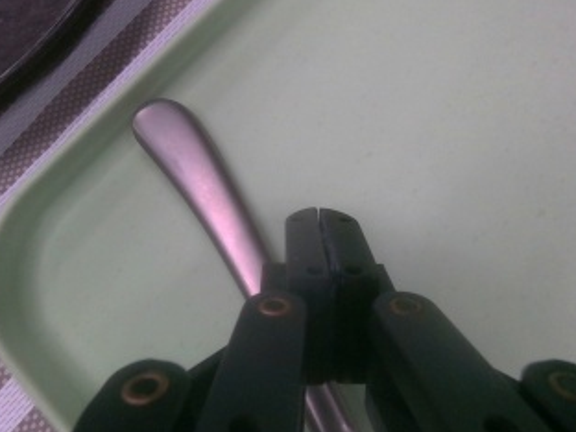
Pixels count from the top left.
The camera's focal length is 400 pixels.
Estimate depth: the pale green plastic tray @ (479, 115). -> The depth is 12.1 cm.
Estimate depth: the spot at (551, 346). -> The depth is 10.9 cm.
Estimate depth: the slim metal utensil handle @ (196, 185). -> The depth is 11.7 cm.
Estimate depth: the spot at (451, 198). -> The depth is 11.7 cm.
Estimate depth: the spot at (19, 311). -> The depth is 11.1 cm.
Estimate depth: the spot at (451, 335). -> The depth is 6.5 cm.
